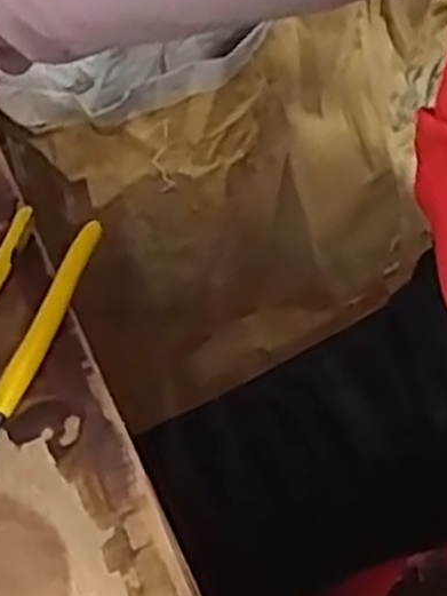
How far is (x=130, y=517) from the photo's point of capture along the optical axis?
14.74 inches

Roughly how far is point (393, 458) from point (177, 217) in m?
0.212

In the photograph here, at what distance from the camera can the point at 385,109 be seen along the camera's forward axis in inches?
26.64

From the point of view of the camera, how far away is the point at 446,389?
49.6cm

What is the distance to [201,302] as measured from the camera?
67.1cm

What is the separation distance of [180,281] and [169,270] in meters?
0.018

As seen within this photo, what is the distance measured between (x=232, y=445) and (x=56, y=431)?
125 mm

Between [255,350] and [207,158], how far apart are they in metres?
0.208

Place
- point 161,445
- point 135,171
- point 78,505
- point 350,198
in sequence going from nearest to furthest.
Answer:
point 78,505, point 161,445, point 135,171, point 350,198

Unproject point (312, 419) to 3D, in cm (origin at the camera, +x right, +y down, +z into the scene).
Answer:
(4.8, 6.5, 49.6)

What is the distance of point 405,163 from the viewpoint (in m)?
0.704

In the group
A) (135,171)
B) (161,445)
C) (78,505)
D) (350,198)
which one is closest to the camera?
(78,505)

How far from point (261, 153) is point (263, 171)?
1.6 cm

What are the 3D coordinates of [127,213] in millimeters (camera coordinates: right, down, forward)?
(-64, -56, 594)

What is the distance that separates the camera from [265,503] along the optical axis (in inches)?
19.56

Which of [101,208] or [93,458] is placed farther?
[101,208]

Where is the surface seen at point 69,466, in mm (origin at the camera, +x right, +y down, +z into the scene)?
(-67, 73, 389)

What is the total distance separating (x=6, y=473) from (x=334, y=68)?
1.205 feet

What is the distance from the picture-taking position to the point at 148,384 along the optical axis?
2.331 ft

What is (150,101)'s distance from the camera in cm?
56.0

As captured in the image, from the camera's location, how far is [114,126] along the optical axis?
0.574m

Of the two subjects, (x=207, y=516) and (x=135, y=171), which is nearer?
(x=207, y=516)

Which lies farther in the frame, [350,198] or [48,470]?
[350,198]
